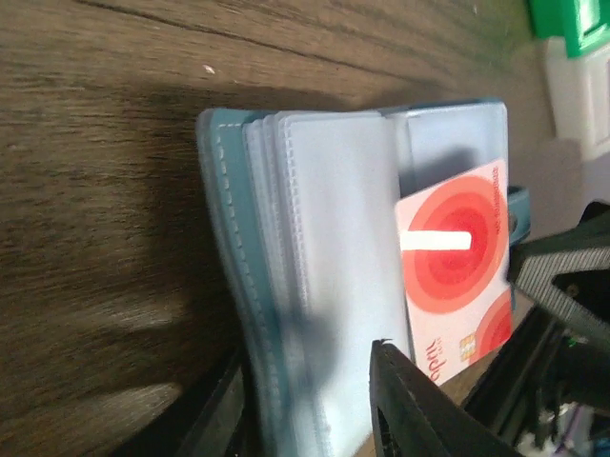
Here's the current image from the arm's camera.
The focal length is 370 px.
Tell me: the spot at (517, 31) or the spot at (416, 272), which is nearer the camera?
The spot at (416, 272).
Is the spot at (567, 373) or the spot at (463, 107) the nearer one?
Looks like the spot at (463, 107).
Estimate the distance from the camera to the spot at (538, 104). In cm, please.
About 33.3 centimeters.
Which object lies further away from the lens, the spot at (50, 109) or the spot at (355, 96)?
The spot at (355, 96), by depth.
